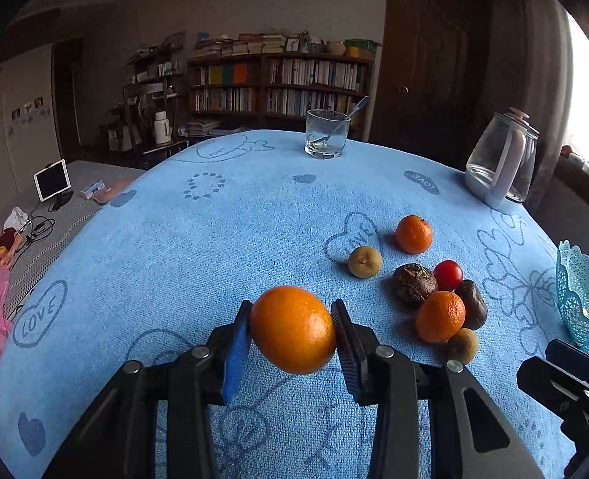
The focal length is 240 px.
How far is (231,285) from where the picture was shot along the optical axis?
0.559 feet

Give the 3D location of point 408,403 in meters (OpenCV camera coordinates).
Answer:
(0.032, 0.045, 0.049)

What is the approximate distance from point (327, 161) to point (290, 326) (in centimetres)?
32.8

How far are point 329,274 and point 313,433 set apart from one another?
0.121m

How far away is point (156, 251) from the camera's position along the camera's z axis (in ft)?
0.600

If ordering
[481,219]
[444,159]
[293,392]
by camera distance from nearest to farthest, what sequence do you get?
1. [293,392]
2. [481,219]
3. [444,159]

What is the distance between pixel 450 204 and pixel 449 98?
1700 millimetres

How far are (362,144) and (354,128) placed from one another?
52.99 inches

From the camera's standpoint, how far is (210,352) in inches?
2.89

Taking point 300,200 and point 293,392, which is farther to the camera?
point 300,200

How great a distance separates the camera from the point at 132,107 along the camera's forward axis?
153.4 cm

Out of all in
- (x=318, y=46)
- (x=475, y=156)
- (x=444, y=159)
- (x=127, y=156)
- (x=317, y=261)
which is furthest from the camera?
(x=127, y=156)

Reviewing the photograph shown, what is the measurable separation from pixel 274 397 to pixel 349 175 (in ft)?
0.976

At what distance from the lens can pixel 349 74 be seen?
1.386m

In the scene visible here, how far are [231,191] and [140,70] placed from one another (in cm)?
316.4

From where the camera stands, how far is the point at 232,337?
0.277 ft

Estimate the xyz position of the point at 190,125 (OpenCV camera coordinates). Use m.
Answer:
(-1.003, -1.114, 1.992)

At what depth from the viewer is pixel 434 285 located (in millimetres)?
165

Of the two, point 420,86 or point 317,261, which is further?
point 420,86

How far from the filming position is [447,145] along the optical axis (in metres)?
1.506

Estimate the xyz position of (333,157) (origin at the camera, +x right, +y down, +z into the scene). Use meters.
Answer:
(0.066, -0.140, 0.387)

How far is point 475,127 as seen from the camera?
50.08 inches

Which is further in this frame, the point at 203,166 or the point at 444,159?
the point at 444,159
